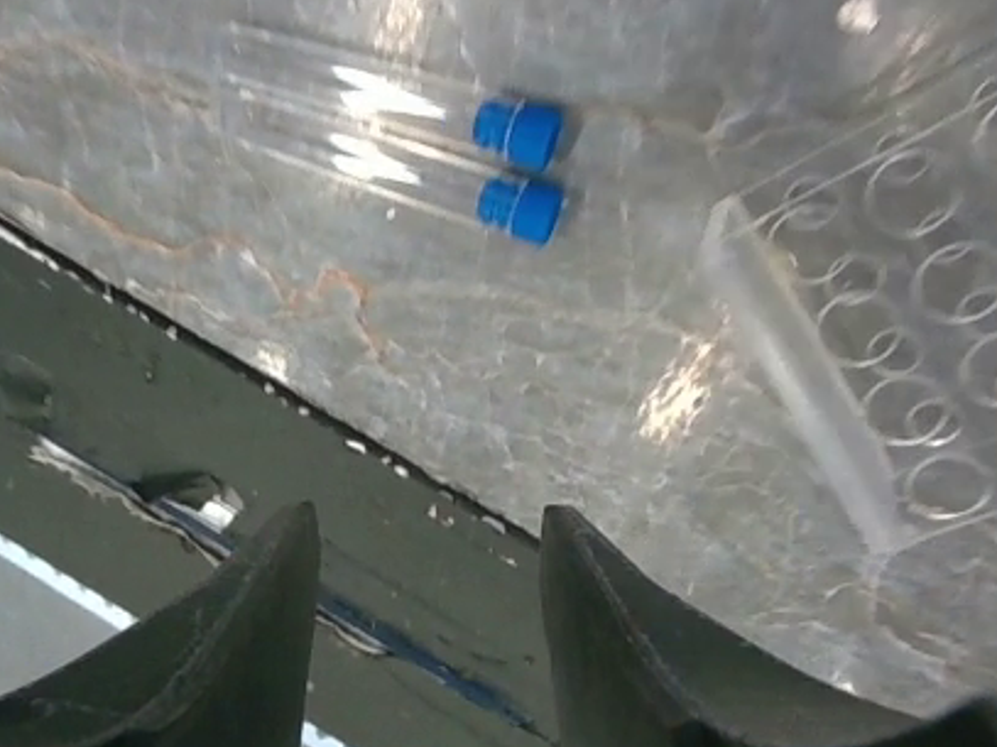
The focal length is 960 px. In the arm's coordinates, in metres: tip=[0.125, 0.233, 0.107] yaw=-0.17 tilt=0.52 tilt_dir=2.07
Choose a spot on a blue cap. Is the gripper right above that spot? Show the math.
Blue cap: at (520, 204)
Spot straight below the gripper: (566, 306)
Offset right in the picture ≈ -0.009 m
Offset up in the picture ≈ 0.027 m
Picture right, in the arm's axes = (cos(yaw), sin(yaw)) = (cos(-0.17), sin(-0.17)) = (0.986, -0.169)
Picture up, in the arm's axes = (-sin(yaw), cos(yaw)) = (0.169, 0.986)
Move = offset right × picture right + offset up × picture up = -0.009 × (0.986, -0.169) + 0.027 × (0.169, 0.986) = (-0.004, 0.028) m
Goal = tip + move = (0.125, 0.233) + (-0.004, 0.028) = (0.121, 0.261) m
Length of the move = √((-0.004)² + 0.028²) = 0.028 m
Lined up (within 0.02 m)? 0.028 ≥ 0.02, so no
